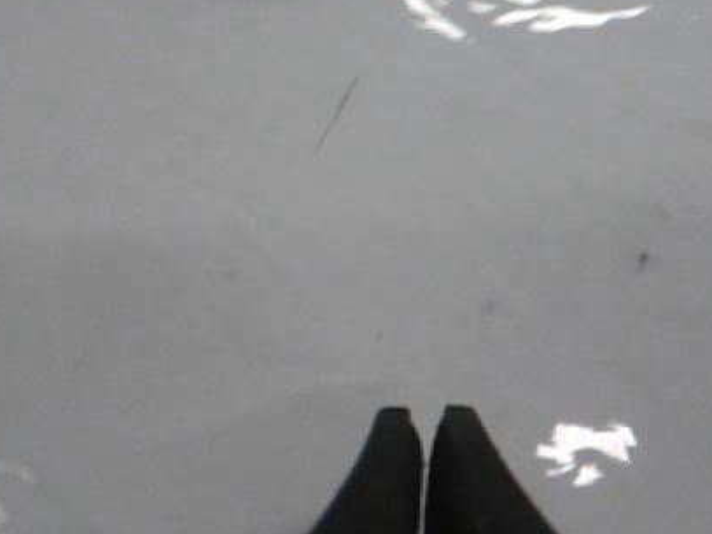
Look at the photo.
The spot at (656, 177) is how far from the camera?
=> About 16.2 centimetres from the camera.
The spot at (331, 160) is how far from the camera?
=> About 16.5 centimetres from the camera.
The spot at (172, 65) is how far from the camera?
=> About 16.7 centimetres from the camera.
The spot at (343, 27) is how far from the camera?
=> About 16.7 centimetres from the camera.
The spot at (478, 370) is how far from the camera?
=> About 16.0 centimetres from the camera.
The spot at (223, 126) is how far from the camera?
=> About 16.6 centimetres from the camera.
